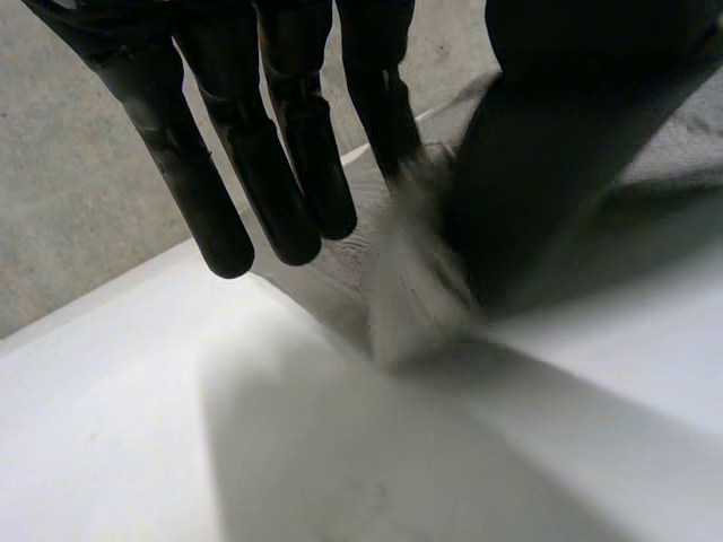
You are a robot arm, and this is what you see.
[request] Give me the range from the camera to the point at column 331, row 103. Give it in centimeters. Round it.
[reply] approx. 65 cm
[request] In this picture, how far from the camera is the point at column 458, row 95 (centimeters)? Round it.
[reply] approx. 73 cm
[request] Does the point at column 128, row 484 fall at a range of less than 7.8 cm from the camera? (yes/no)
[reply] no
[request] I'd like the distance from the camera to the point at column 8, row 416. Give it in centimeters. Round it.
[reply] approx. 26 cm
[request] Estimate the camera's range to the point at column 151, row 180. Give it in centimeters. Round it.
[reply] approx. 57 cm
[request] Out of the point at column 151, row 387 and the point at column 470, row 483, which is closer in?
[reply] the point at column 470, row 483
